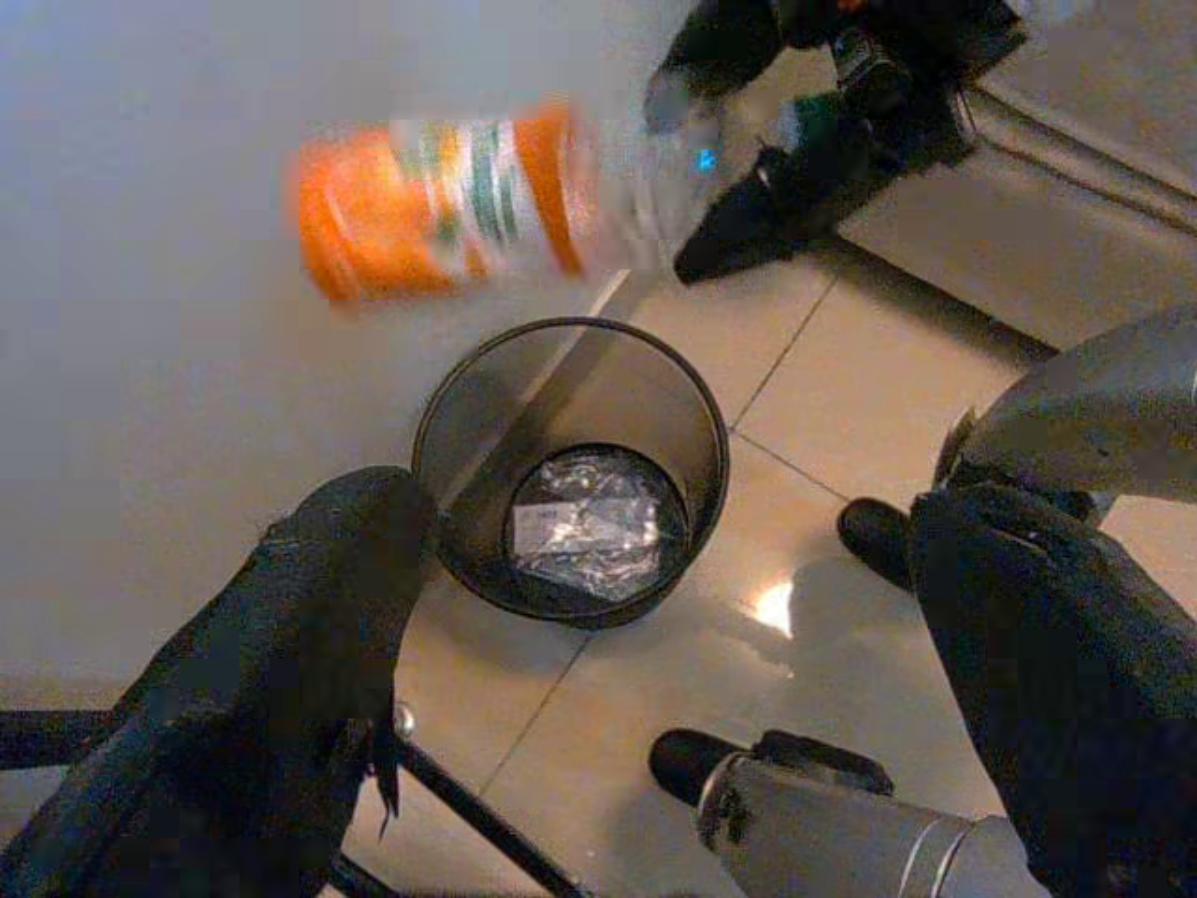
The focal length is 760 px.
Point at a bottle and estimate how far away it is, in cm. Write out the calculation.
Pixel: (404, 206)
Endpoints: (498, 121), (516, 277)
Size in pixels = √((516 - 498)² + (277 - 121)²) = 157 px
Real size ≈ 4.7 cm
Depth = focal length · real size / size in pixels = 760 · 4.7 / 157 = 22.8 cm
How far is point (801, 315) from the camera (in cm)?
84.8
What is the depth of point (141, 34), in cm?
28.3
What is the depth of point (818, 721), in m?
0.753
